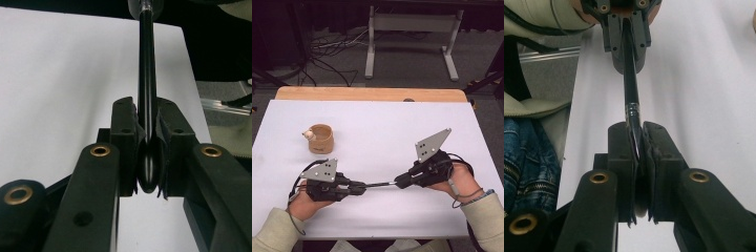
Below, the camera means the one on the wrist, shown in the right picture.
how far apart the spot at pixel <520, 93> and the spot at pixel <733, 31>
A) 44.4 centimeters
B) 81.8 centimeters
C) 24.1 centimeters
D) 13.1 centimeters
A) 44.4 centimeters

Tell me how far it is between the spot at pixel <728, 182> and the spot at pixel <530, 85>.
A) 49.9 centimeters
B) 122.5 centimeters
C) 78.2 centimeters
B) 122.5 centimeters

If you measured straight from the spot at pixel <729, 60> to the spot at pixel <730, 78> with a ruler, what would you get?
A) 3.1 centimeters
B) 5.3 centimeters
A) 3.1 centimeters

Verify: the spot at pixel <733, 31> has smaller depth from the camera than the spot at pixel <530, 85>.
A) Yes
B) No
A) Yes

